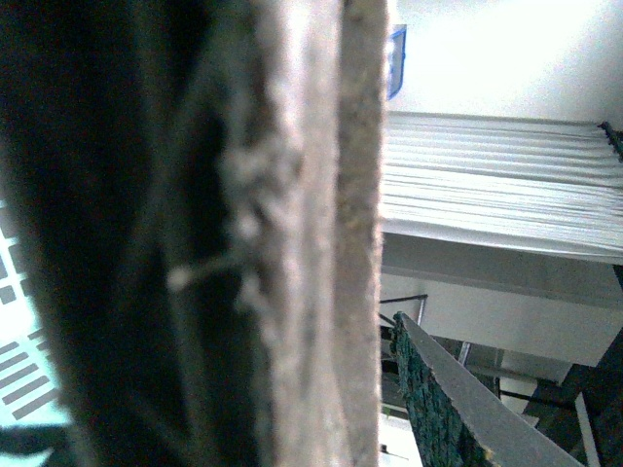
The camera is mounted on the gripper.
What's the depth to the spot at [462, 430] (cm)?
6.7 cm.
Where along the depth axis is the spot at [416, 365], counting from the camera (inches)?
3.5 in.
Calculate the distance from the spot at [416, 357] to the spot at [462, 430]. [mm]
23 mm.
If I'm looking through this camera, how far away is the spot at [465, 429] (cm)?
6.6 cm.
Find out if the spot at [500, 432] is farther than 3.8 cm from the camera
Yes.
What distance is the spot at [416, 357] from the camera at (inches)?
3.5 in.
